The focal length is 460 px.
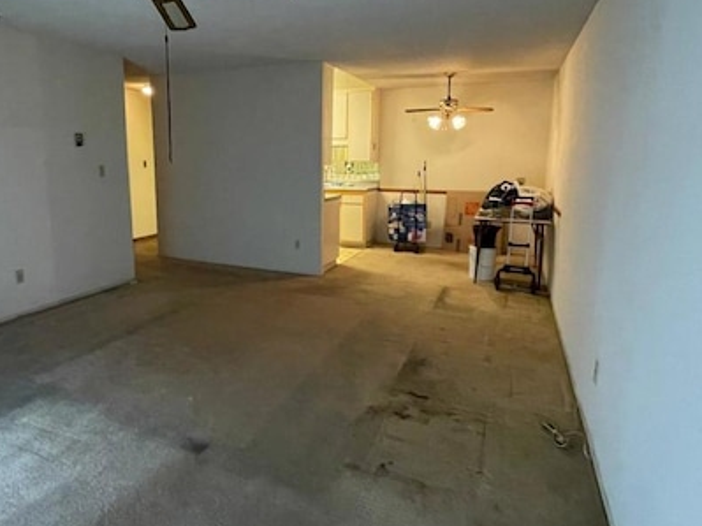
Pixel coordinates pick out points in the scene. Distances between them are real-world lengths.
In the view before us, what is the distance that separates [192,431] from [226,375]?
61 centimetres

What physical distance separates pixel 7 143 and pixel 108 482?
3025mm

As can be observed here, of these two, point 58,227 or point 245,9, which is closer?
point 245,9

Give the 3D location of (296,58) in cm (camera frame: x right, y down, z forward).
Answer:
(-60, -220, 476)

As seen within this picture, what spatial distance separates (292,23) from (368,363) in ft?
8.40

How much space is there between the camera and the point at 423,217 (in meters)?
6.83

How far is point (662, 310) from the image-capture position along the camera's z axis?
1.55m

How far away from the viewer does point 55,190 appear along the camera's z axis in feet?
12.9

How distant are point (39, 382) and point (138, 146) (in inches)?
199

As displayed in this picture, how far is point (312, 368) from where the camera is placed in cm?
307

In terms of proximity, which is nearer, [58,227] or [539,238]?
[58,227]

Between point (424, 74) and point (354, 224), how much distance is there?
2.34 metres

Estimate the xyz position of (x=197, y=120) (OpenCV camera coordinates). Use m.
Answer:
(-1.94, -1.81, 5.51)

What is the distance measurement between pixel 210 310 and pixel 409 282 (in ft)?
7.30

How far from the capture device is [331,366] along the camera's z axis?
3.12 m

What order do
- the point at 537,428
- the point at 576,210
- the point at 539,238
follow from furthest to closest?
1. the point at 539,238
2. the point at 576,210
3. the point at 537,428

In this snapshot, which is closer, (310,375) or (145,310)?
(310,375)

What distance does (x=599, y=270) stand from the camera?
8.41ft

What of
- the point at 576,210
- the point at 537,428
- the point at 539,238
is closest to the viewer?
the point at 537,428

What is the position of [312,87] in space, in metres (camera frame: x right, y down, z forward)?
(-0.45, -1.96, 4.97)

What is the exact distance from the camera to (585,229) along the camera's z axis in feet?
10.1

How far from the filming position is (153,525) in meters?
1.75

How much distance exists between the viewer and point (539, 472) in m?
2.23
